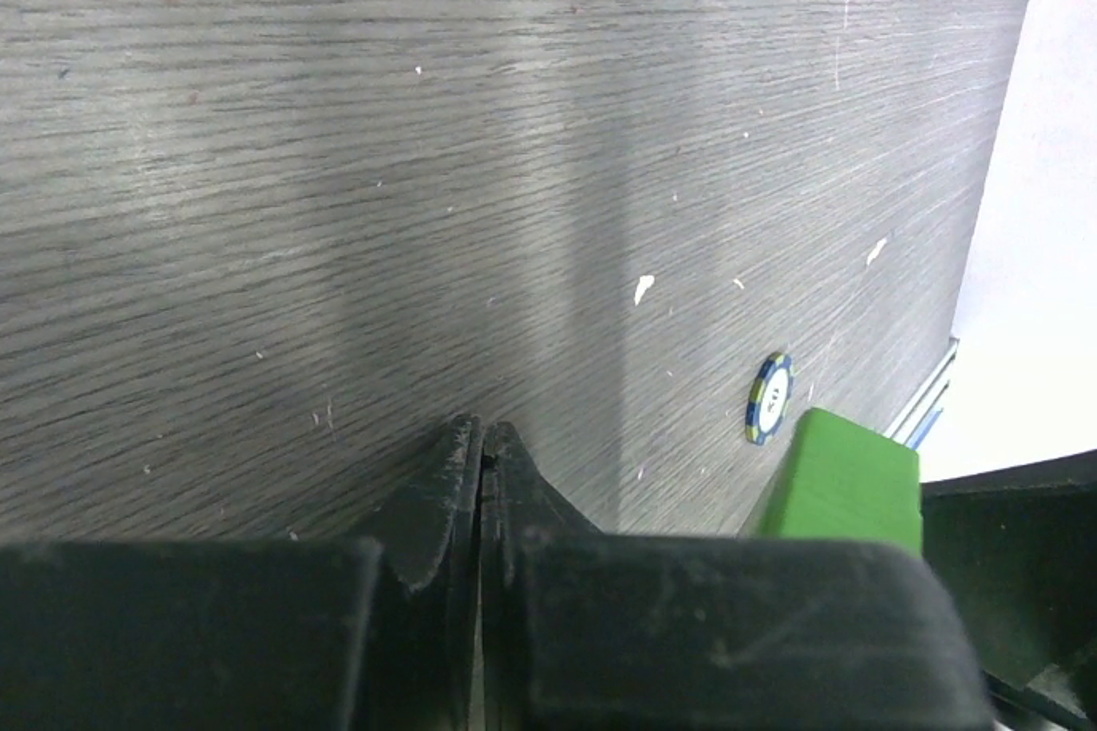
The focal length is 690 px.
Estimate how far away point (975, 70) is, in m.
0.417
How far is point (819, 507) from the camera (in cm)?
13.0
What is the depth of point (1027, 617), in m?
0.152
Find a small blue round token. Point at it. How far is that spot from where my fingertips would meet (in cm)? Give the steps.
Where the fingertips would meet: pixel (473, 436), depth ≈ 14.9 cm
Small blue round token: pixel (774, 381), depth ≈ 28.1 cm
Forward = object depth - fingertip depth = 28.1 - 14.9 = 13.2 cm
Right of the fingertips ≈ 12.1 cm
Down from the fingertips ≈ -0.6 cm
Distance = √(forward² + right² + down²) = √(13.2² + 12.1² + (-0.6)²) = 17.9 cm
